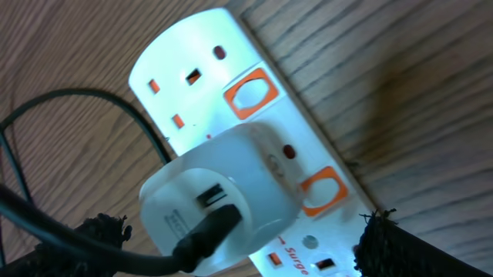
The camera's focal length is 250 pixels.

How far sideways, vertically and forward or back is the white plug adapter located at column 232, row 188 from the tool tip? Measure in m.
0.004 metres left, 0.020 metres up and 0.002 metres back from the fingertips.
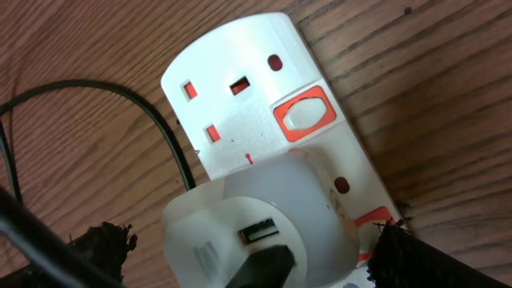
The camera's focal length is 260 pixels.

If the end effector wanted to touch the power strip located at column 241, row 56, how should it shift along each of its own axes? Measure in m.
0.005 metres left, 0.059 metres up and 0.039 metres forward in the gripper frame.
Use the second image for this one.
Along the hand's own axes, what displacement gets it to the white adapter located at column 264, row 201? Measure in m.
The white adapter located at column 264, row 201 is 0.003 metres right, 0.024 metres up and 0.010 metres back.
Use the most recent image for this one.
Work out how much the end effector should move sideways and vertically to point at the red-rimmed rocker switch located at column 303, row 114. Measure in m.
0.020 metres right and 0.039 metres up, roughly.
